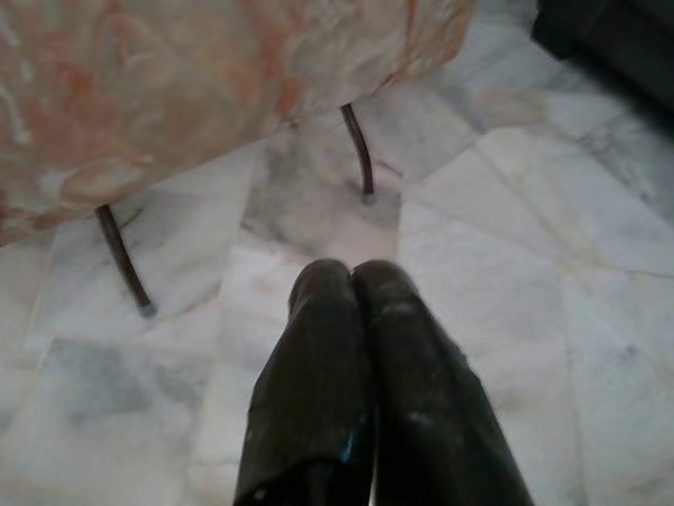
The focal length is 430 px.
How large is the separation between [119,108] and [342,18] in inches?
11.45

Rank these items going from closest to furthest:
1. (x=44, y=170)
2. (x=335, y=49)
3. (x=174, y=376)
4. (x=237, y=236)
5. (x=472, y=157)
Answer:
1. (x=44, y=170)
2. (x=335, y=49)
3. (x=174, y=376)
4. (x=237, y=236)
5. (x=472, y=157)

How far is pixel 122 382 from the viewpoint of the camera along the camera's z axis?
0.673 meters

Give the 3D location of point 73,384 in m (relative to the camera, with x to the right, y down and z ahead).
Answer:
(-0.411, 0.218, 0.667)

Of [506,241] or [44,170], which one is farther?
[506,241]

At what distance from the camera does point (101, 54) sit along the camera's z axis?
40.6 centimetres

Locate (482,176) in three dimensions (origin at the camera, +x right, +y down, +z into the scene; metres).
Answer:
(0.325, -0.152, 0.926)

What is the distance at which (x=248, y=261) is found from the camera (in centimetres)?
78.9

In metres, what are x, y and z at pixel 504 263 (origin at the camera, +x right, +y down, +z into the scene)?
(0.336, 0.033, 0.833)

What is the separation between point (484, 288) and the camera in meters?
0.806

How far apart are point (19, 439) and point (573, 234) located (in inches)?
40.86

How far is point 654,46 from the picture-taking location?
0.924 meters

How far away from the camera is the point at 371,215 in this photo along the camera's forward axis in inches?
33.75

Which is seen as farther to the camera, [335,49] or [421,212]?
[421,212]

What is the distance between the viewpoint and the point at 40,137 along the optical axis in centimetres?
43.1

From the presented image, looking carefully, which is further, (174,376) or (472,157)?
(472,157)

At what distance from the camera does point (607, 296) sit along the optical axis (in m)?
0.816

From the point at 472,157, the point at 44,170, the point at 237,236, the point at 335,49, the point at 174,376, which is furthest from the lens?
the point at 472,157

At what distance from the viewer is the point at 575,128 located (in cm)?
101.3

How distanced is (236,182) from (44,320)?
415 millimetres

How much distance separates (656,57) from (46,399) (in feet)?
4.449

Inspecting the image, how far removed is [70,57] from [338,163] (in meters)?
0.575

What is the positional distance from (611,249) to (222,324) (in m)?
0.783
